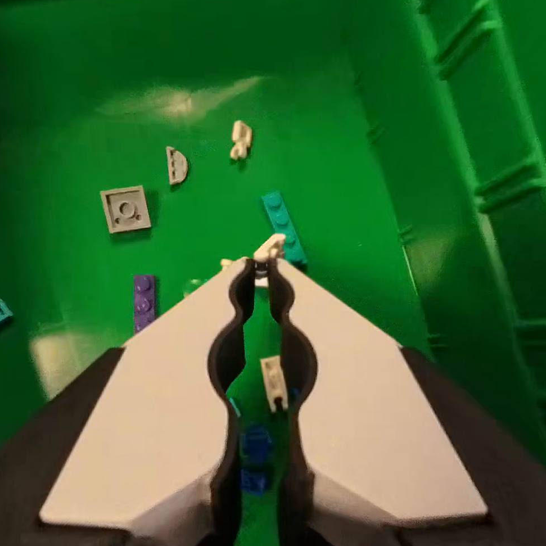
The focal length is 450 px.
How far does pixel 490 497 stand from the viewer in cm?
6.5

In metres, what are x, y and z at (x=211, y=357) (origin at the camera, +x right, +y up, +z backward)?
(-0.013, -0.018, -0.092)

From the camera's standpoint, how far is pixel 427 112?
165 millimetres

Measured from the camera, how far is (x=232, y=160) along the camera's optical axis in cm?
19.4

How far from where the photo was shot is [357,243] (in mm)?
197

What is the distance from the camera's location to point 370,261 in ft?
0.644

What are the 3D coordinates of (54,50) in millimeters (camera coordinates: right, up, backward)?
(-89, 89, -191)

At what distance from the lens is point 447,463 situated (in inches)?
2.75

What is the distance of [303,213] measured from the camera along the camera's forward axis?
0.641ft

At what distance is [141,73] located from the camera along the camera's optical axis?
7.66 inches

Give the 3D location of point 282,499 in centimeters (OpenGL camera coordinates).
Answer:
(0.4, -9.0, -17.3)

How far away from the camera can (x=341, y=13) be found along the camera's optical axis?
0.208 metres
